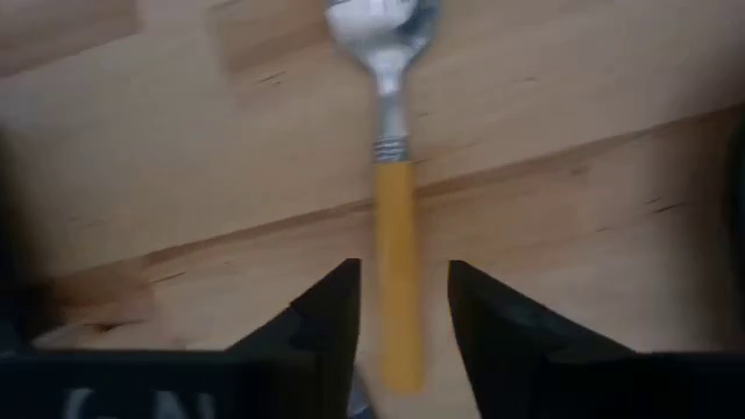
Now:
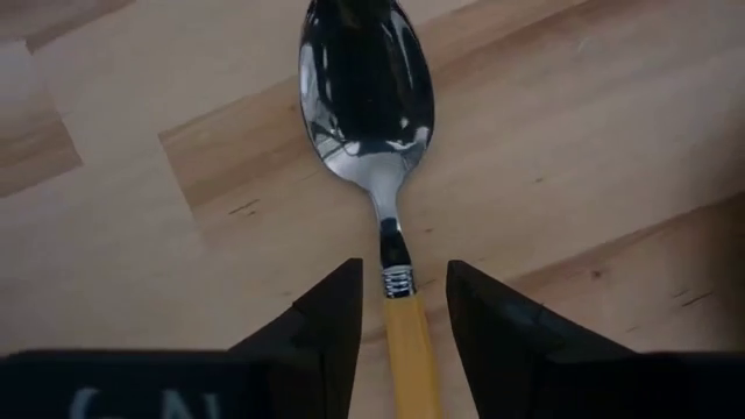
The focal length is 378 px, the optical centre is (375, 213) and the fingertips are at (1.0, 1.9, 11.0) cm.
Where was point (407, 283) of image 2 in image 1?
[398, 151]
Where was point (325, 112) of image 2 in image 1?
out of view
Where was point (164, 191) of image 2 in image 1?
[207, 60]
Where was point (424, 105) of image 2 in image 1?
out of view
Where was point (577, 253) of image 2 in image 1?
[559, 149]
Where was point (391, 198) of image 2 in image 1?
[394, 82]
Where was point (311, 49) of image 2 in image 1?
out of view
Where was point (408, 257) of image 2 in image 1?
[404, 132]
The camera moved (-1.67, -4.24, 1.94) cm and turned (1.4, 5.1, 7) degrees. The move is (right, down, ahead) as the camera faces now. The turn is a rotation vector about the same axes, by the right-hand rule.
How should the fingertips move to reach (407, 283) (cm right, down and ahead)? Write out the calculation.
In image 1: (398, 151)
Lens distortion: small
Without the rotation = (398, 151) rotated by (-1.4, -5.1, -7) degrees = (357, 160)
Parallax in y = 160 − 283 = -123 px
Pixels from centre = 160 − 213 = -53 px
Depth = (focal length × move down − pixels from centre × move ahead) / parallax = (378 × (-4.24) − (-53) × 1.94) / (-123) = (-1602.72 − (-102.82)) / (-123) = -1499.9 / (-123) = 12.2 cm
Right of the camera = (x − centre x) × depth / focal length = (407 − 375) × 12.2 / 378 = 1.0 cm
Down from the camera = (y − centre y) × depth / focal length = (283 − 213) × 12.2 / 378 = 2.3 cm
From the fingertips = (right, down, depth) − fingertips = (1.0, 2.3, 12.2) − (1.0, 1.9, 11.0) = (0.0, 0.4, 1.2) cm
Between the fingers? maybe
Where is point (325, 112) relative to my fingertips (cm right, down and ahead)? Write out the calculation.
In image 1: out of view, so can't triangulate
Depth by eye ≈ 11.4 cm
Right of the camera = (x − centre x) × depth / focal length = (325 − 375) × 11.4 / 378 = -1.5 cm
Down from the camera = (y − centre y) × depth / focal length = (112 − 213) × 11.4 / 378 = -3.0 cm
From the fingertips = (right, down, depth) − fingertips = (-1.5, -3.0, 11.4) − (1.0, 1.9, 11.0) = (-2.5, -4.9, 0.4) cm
Between the fingers? no
